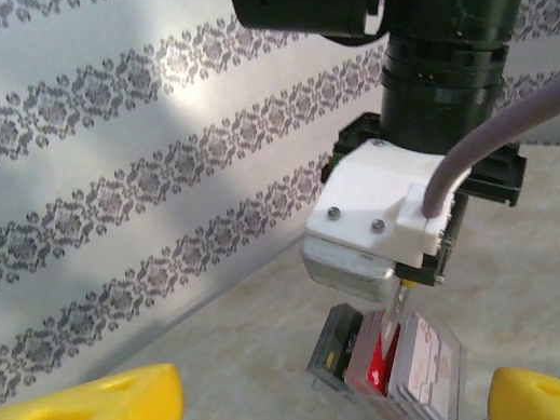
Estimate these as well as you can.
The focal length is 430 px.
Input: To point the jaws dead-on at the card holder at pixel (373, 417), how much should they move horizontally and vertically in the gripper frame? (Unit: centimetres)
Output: right 3.4 / down 23.1
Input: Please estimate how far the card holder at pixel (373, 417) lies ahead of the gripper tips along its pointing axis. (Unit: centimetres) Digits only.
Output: 18.9
